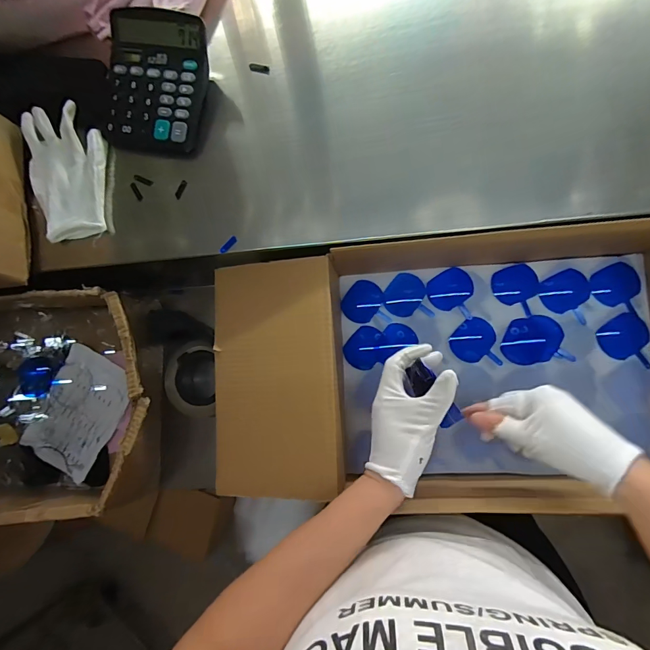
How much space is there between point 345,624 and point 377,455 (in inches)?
6.52

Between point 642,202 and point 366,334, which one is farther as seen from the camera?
point 642,202

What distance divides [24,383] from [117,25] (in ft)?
1.649

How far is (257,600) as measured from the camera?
12.60 inches

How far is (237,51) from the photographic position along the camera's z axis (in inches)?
29.33

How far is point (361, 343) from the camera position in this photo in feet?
1.866

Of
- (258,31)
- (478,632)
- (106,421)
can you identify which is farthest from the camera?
(258,31)

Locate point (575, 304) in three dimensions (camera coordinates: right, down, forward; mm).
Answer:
(322, -27, 490)

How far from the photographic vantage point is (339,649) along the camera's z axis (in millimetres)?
194

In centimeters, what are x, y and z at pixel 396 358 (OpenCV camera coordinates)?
(7.2, 3.4, 38.6)

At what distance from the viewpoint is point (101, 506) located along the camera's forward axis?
426 millimetres

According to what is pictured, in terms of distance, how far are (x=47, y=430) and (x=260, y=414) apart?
35.1 cm

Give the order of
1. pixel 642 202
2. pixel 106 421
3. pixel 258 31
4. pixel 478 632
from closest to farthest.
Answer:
pixel 478 632, pixel 106 421, pixel 258 31, pixel 642 202

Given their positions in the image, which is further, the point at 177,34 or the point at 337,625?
the point at 177,34

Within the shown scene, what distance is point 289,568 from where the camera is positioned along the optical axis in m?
0.337

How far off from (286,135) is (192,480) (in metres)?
0.757

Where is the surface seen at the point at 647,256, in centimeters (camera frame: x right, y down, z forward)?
(39.9, -8.4, 47.3)

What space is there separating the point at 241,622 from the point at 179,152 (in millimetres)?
489

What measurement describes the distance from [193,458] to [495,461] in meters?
0.432

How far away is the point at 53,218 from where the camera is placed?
462 mm

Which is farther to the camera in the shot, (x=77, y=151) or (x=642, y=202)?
(x=642, y=202)

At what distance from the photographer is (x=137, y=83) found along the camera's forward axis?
0.451 m

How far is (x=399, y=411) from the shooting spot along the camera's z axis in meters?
0.362
